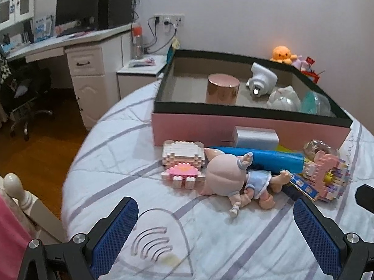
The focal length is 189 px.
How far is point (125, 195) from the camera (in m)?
0.157
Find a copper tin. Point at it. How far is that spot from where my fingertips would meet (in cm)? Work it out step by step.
Where the fingertips would meet: pixel (213, 193), depth ≈ 13.1 cm
Copper tin: pixel (222, 88), depth ≈ 24.1 cm
Forward = object depth - fingertip depth = 24.1 - 13.1 = 11.0 cm
Right of the fingertips ≈ 1.1 cm
Down from the fingertips ≈ -10.8 cm
Total distance = √(forward² + right² + down²) = √(11.0² + 1.1² + (-10.8)²) = 15.5 cm
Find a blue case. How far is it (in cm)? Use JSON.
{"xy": [267, 158], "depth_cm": 17.4}
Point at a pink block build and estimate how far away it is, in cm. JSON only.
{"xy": [182, 165], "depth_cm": 17.6}
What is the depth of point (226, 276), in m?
0.116
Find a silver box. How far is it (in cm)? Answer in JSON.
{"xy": [256, 137], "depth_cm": 19.9}
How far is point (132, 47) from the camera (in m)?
1.176
